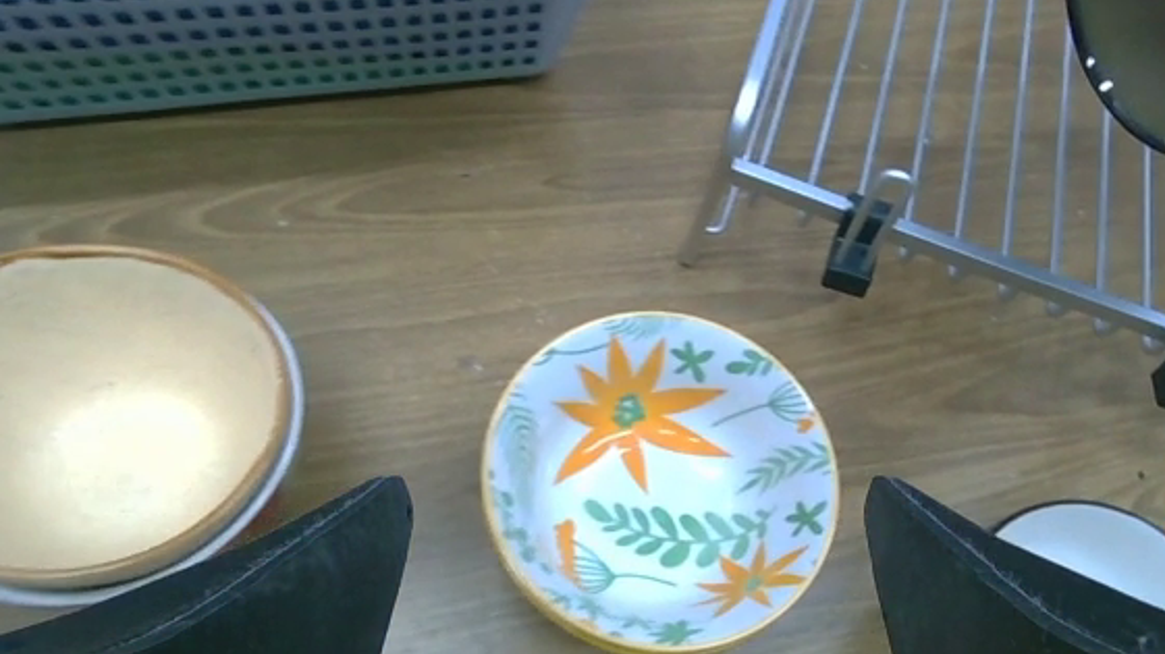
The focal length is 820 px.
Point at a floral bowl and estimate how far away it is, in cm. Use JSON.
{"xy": [661, 482], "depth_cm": 31.8}
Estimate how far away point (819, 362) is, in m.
0.38
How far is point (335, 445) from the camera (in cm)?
32.4
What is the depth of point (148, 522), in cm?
27.6
